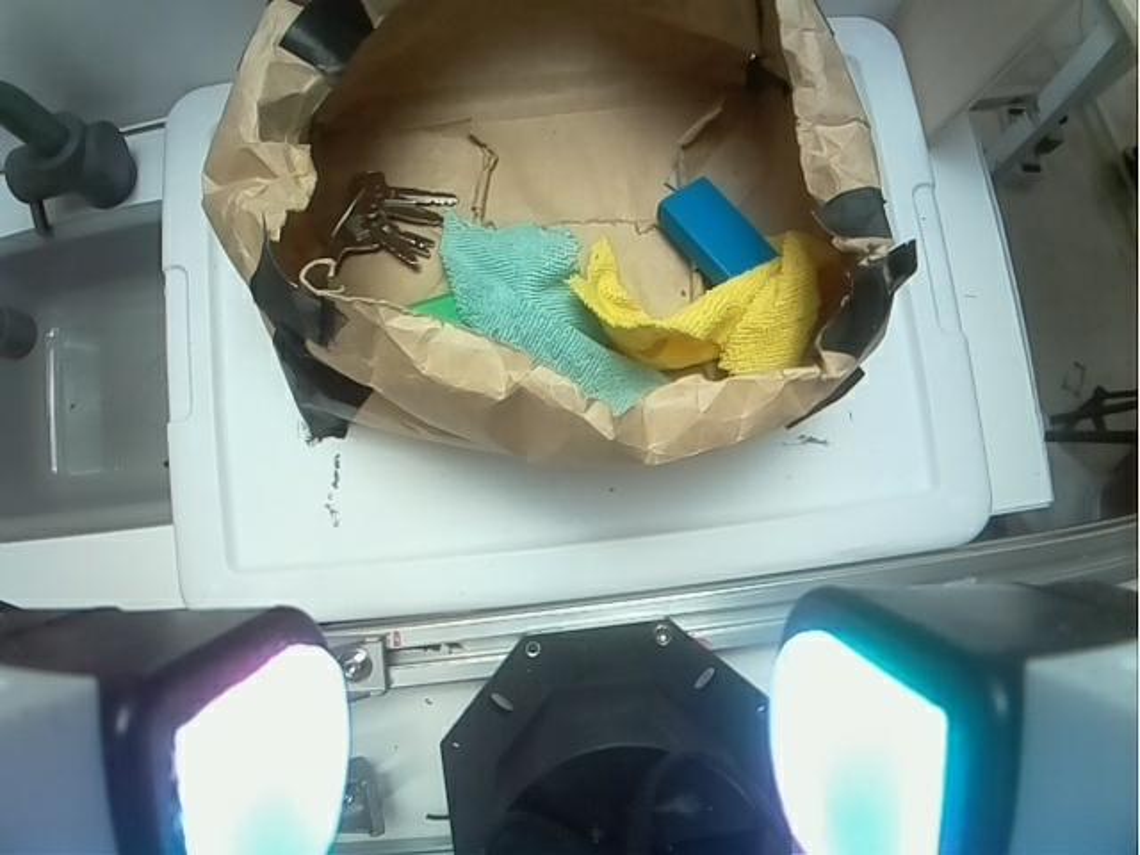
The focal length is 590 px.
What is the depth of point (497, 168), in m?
0.306
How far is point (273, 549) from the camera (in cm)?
28.2
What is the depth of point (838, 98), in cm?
19.3
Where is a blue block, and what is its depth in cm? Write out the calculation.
Location: (706, 227)
Edges: (688, 256), (738, 210)
Size in pixels = sqrt((738 - 688)^2 + (256 - 210)^2) = 68 px
Physical size: about 3.3 cm
Depth = focal length * physical size / size in pixels = 590 * 3.3 / 68 = 28.6 cm
